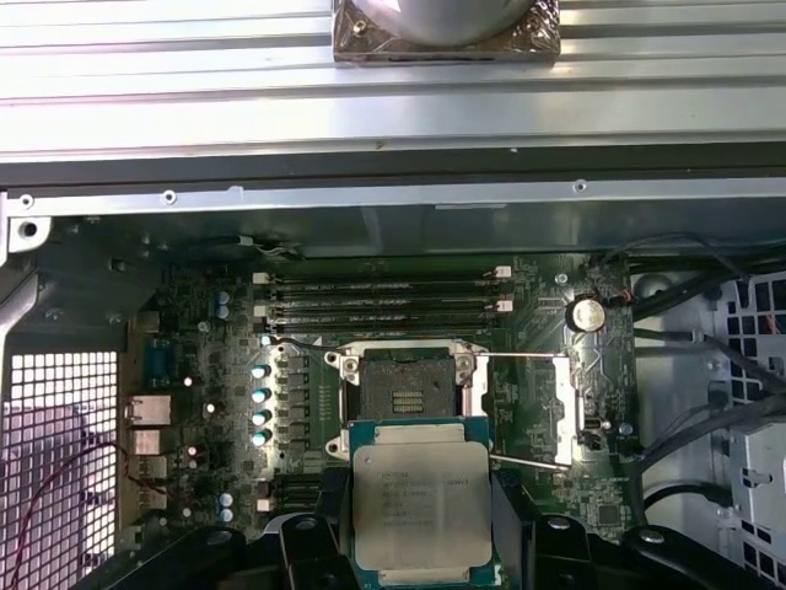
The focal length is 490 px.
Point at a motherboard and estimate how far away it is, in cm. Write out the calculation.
Location: (272, 355)
Opposite edges: (134, 394), (635, 397)
Size in the image = sqrt((635 - 134)**2 + (397 - 394)**2) = 501 px
Real size ~ 29.9 cm
Distance = focal length * real size / size in the image = 490 * 29.9 / 501 = 29.2 cm
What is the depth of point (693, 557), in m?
0.10
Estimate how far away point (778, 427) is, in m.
0.22
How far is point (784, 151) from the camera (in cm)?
16.1
